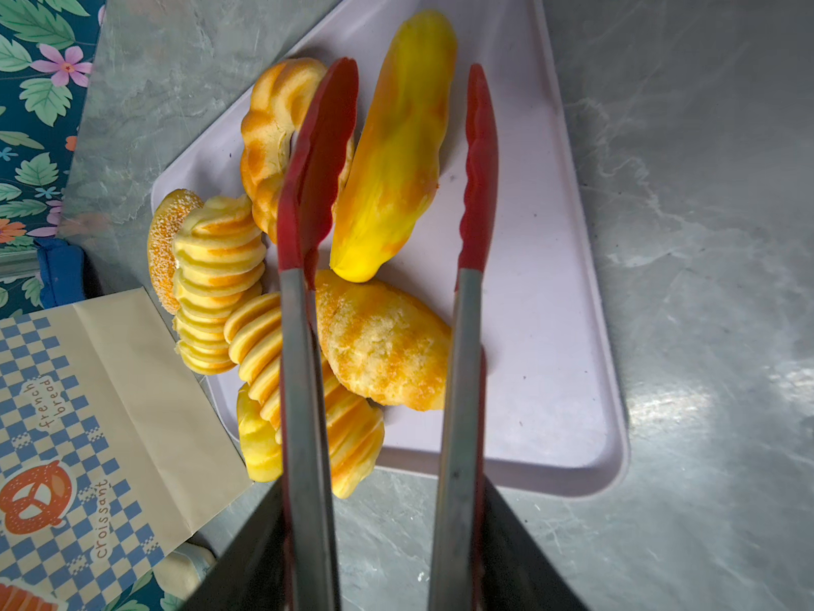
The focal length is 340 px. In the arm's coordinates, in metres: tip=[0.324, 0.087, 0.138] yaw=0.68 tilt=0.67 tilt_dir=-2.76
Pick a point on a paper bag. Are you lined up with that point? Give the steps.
Paper bag: pixel (2, 423)
Spot straight below the gripper: (376, 490)
Gap right in the picture ≈ -0.383 m
Gap up in the picture ≈ -0.114 m, after correcting for the viewing angle (in raw pixels, the point is above the landing spot)
Picture right, in the arm's axes = (cos(yaw), sin(yaw)) = (cos(0.68), sin(0.68)) = (0.778, 0.629)
Picture up, in the arm's axes = (-sin(yaw), cos(yaw)) = (-0.629, 0.778)
Move = gap right × picture right + gap up × picture up = -0.383 × (0.778, 0.629) + (-0.114) × (-0.629, 0.778) = (-0.226, -0.330) m
New position = tip + move = (0.324, 0.087) + (-0.226, -0.330) = (0.098, -0.243) m
Length of the move = √((-0.226)² + (-0.330)²) = 0.400 m
Lined up (within 0.02 m)? 0.400 ≥ 0.02, so no
